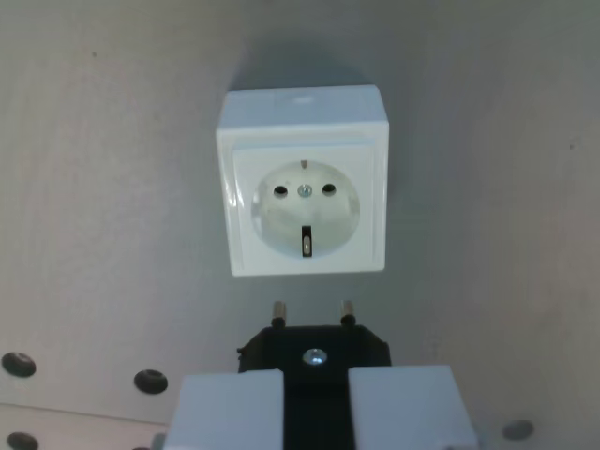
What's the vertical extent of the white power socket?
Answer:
It's 5.1cm tall.
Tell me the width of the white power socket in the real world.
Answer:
I'd put it at 5.9cm.
